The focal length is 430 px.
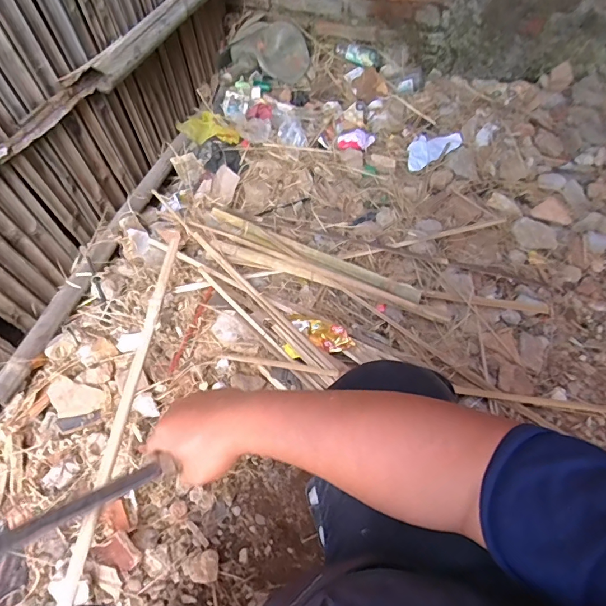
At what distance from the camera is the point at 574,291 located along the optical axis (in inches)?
37.87

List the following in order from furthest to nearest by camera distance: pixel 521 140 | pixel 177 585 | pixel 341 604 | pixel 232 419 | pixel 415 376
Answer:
1. pixel 521 140
2. pixel 177 585
3. pixel 415 376
4. pixel 232 419
5. pixel 341 604

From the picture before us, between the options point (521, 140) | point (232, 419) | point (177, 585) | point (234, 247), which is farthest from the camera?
point (521, 140)

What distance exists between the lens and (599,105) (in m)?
1.301

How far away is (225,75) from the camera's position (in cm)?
138.1

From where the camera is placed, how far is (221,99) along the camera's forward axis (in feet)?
4.487

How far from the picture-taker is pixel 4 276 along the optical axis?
830 millimetres

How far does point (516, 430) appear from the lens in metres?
0.340

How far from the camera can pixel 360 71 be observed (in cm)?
142.1

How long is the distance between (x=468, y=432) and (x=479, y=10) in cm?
146.0

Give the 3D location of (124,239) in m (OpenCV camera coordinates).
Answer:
(-0.424, -0.150, 1.021)

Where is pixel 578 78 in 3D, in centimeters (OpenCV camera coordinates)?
(88.8, -72.4, 138.5)

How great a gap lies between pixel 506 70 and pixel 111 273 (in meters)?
1.380

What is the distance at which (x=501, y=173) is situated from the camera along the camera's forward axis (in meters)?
1.151

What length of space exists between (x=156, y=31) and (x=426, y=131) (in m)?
0.770

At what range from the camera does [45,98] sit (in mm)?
842

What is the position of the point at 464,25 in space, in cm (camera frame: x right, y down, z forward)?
(51.1, -87.7, 135.7)

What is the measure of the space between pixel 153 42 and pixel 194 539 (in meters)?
1.077

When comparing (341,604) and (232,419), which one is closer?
(341,604)

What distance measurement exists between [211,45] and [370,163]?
2.309 ft

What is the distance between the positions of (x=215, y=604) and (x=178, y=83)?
129.7 cm

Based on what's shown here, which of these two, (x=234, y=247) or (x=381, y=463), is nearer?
(x=381, y=463)

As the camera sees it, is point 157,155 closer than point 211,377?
No
